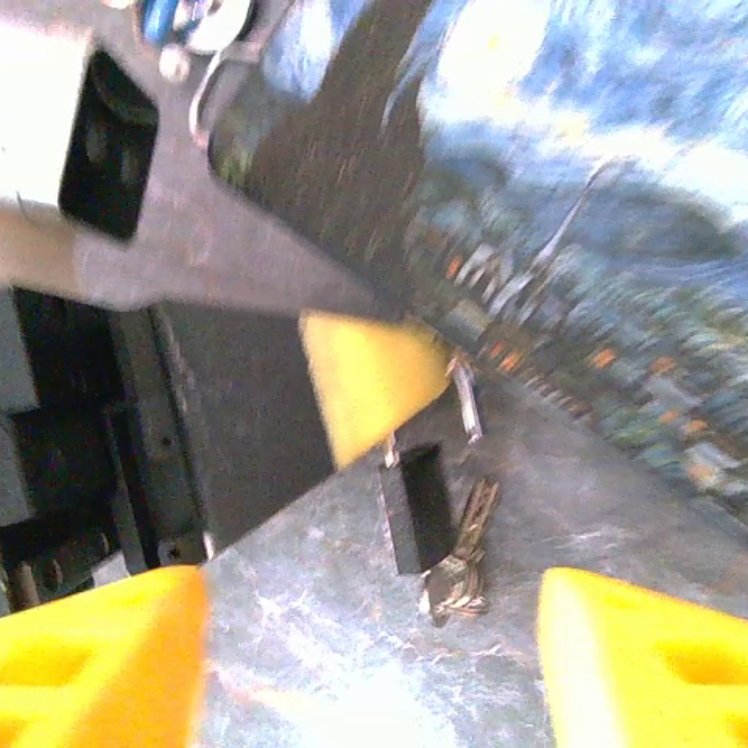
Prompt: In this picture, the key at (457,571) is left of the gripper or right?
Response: right

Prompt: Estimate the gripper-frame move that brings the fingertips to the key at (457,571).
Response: 1.0 inches right, 2.6 inches down and 2.9 inches forward

